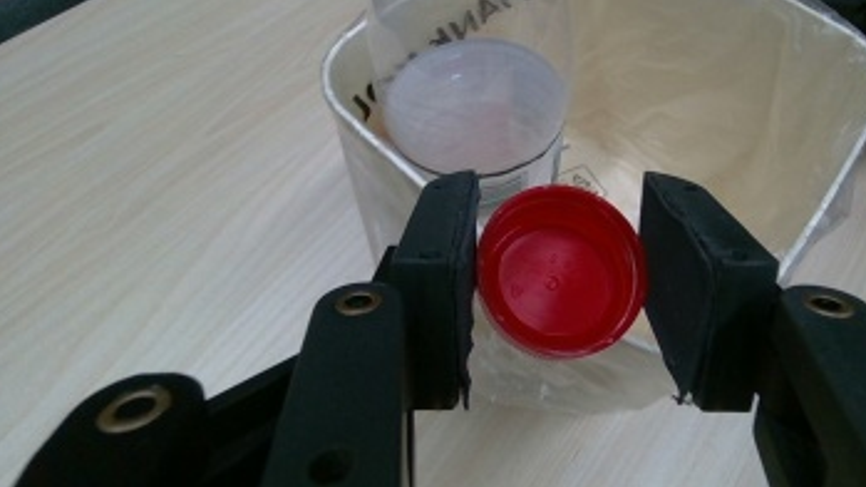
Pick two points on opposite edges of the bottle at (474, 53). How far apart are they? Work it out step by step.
Physical size ≈ 5.9 cm
Opposite edges: (370, 53), (569, 53)
Size in the image = 569 − 370 = 199 px
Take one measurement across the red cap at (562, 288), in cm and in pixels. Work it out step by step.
Physical size ≈ 2.9 cm
Opposite edges: (562, 187), (562, 356)
Size in the image = 356 − 187 = 169 px
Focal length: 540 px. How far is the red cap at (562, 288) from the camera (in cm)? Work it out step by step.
Distance = focal length × physical size / size in the image = 540 × 2.9 / 169 = 9.3 cm
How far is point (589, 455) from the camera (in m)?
0.25
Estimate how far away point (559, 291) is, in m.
0.09
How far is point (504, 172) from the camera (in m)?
0.18
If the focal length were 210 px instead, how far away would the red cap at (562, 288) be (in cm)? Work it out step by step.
Distance = focal length × physical size / size in the image = 210 × 2.9 / 169 = 3.6 cm
